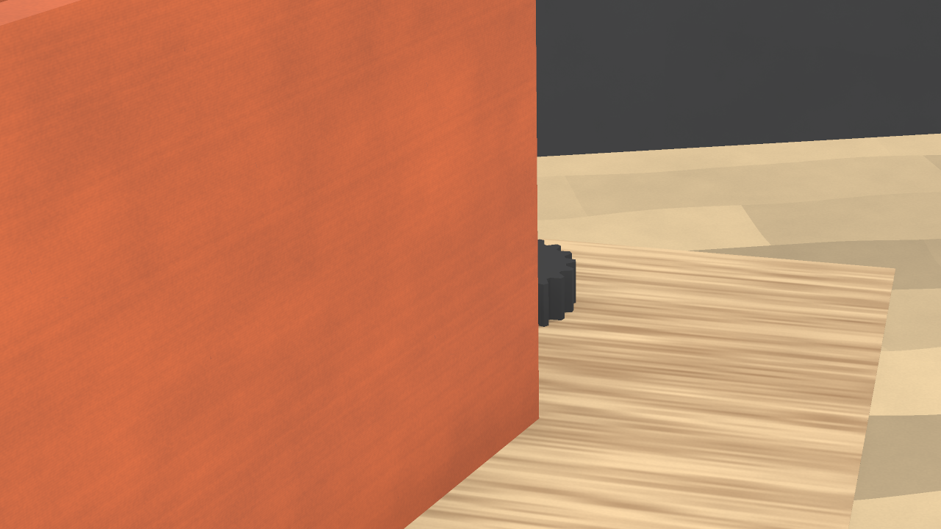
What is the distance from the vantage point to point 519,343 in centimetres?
53.0

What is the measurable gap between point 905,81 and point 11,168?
85.6cm

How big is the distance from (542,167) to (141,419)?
40.1 centimetres

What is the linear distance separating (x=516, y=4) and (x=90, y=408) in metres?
0.18

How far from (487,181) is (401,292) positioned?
1.85 inches

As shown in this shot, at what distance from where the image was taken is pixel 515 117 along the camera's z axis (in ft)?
1.65

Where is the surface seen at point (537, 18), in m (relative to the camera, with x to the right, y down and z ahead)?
(0.040, -0.146, 1.070)

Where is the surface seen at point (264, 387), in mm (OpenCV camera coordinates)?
(-48, 29, 423)

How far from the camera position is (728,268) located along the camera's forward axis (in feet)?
2.16

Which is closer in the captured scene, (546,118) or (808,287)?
(808,287)

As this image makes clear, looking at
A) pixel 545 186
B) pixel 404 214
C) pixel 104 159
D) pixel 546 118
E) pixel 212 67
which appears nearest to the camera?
pixel 104 159

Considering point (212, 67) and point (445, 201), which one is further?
point (445, 201)

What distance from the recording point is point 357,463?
0.47 metres

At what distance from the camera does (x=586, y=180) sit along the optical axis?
75.0 centimetres

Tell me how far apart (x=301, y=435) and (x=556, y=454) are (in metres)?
0.11

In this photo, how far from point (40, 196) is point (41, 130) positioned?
0.01 m

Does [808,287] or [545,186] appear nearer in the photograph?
[808,287]

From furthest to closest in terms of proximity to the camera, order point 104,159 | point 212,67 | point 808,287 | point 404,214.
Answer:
point 808,287
point 404,214
point 212,67
point 104,159

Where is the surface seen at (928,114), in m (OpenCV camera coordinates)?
(0.285, -0.093, 1.122)

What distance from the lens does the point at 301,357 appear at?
0.43 meters

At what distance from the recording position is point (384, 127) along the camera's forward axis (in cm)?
44.6

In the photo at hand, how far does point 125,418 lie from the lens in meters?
0.38

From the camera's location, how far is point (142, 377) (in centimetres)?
38.4
